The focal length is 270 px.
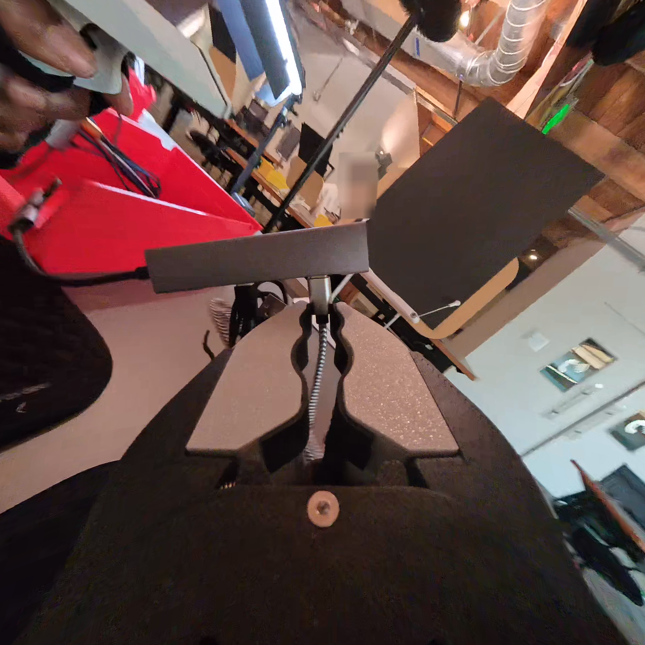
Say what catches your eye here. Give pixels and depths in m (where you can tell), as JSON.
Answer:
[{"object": "metal connector", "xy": [31, 209], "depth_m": 0.212}, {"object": "dark grey hub", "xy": [258, 258], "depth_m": 0.119}, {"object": "braided usb-c cable", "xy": [319, 370]}]

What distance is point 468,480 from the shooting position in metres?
0.058

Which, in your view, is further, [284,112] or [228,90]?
[228,90]

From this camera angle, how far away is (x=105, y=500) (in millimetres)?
54

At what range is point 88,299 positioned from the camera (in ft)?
0.819

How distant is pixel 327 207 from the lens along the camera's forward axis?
2.253 m

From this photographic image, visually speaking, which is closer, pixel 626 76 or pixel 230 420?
pixel 230 420

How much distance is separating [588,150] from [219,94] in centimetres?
468.8

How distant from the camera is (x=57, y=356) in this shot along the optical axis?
0.182 m

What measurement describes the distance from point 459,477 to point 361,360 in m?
0.041

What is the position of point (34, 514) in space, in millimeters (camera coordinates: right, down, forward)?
(-137, 91, 129)

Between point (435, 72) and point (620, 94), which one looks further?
point (435, 72)

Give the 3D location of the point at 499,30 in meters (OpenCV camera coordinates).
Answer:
(1.797, -2.964, 2.749)

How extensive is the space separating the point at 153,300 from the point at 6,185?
0.452ft

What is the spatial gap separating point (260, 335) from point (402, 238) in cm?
53.6

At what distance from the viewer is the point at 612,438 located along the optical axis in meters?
3.807

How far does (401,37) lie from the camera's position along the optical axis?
1.357 metres

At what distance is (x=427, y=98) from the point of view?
4.109 metres
